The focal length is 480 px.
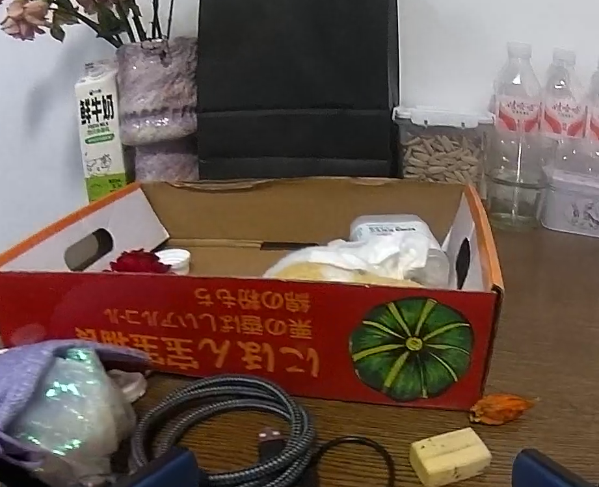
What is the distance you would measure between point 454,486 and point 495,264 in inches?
4.39

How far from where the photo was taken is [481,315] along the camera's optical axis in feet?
0.68

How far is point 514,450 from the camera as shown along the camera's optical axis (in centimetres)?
20.0

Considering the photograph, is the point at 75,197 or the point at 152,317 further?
the point at 75,197

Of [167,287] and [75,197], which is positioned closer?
[167,287]

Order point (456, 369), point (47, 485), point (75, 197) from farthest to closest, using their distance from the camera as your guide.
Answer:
1. point (75, 197)
2. point (456, 369)
3. point (47, 485)

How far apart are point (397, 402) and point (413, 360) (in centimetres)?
2.8

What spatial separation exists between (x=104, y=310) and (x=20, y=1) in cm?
53.9

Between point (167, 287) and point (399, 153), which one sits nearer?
point (167, 287)

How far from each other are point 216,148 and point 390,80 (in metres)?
0.24

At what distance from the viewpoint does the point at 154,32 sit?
59.9 cm

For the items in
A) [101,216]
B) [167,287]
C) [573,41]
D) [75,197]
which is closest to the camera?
[167,287]

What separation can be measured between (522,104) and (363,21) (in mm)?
220

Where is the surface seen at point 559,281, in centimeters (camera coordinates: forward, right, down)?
(37.8, 22.5, 2.6)

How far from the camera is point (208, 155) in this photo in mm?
639

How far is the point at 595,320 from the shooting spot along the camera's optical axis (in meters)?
0.31

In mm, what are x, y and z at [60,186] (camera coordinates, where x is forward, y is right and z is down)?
(882, -474, -130)

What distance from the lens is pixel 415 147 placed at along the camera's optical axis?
561 mm

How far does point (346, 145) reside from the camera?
0.58 metres

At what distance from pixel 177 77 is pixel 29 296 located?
1.436 feet

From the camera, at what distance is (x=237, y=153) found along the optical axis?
62.6cm

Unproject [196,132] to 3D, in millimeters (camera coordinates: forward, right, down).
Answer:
(664, -145, -160)

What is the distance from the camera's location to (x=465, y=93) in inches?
24.49
